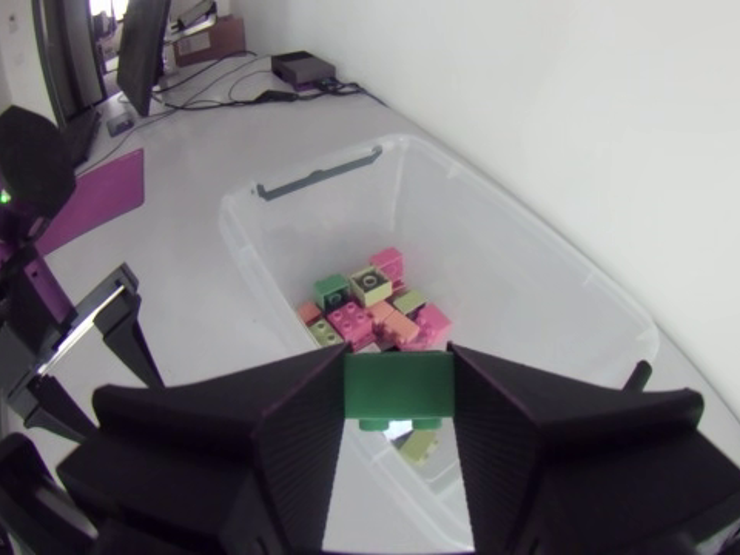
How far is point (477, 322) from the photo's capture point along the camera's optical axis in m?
0.32

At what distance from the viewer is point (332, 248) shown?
13.49 inches

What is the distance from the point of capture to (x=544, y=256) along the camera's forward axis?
231 millimetres

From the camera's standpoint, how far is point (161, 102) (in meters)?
0.81

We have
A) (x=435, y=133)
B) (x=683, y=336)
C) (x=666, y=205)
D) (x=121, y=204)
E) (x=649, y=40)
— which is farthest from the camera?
(x=435, y=133)

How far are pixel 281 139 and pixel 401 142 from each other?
0.43 meters

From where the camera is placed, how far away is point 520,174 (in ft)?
1.74

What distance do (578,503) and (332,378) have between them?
6.2 cm

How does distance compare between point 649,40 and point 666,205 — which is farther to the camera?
point 666,205

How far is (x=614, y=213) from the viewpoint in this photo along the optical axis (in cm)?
40.1

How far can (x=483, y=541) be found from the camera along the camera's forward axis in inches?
2.40

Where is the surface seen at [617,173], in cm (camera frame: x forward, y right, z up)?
(37.1, 33.1, 13.8)

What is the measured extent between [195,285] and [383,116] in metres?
0.55

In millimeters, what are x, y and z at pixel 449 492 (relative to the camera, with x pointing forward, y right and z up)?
(266, 66, -194)

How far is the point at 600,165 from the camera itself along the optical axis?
0.39 m

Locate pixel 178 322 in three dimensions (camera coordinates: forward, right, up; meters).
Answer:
(0.373, -0.230, -0.056)

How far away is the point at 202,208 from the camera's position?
50.4cm

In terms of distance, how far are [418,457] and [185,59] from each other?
2.22 m

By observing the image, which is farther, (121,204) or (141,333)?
(121,204)

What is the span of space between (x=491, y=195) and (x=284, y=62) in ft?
2.87

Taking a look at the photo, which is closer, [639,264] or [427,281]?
[427,281]

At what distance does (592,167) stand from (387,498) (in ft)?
1.57

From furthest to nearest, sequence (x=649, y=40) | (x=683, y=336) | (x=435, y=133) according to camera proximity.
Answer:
(x=435, y=133) > (x=683, y=336) > (x=649, y=40)
